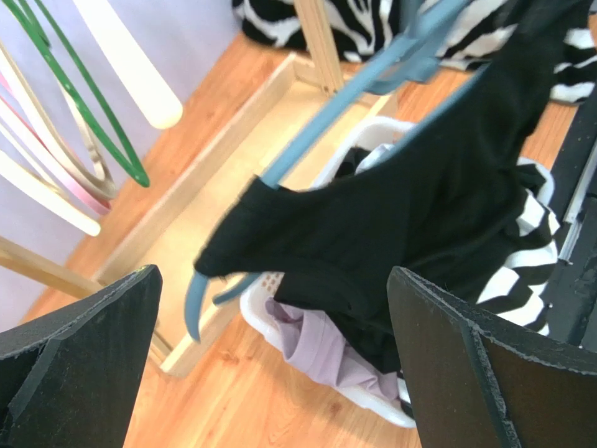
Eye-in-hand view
1. The lilac cloth near (330, 350) is how far from the camera? In mm, please. Don't use digits.
Four hundred thirty-one millimetres
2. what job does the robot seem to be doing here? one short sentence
it seems to be handling a black garment on a hanger.
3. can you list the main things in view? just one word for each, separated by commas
hangers, clothes, basket, rack, floor, gripper
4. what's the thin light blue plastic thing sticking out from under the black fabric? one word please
hanger
5. Straight-line distance, the lilac cloth near (330, 350) to pixel (553, 246)? In mm, please. Don't use digits.
Two hundred forty-six millimetres
6. Please identify which of pixel (90, 407) and pixel (553, 246) is nearest the camera.
Pixel (90, 407)
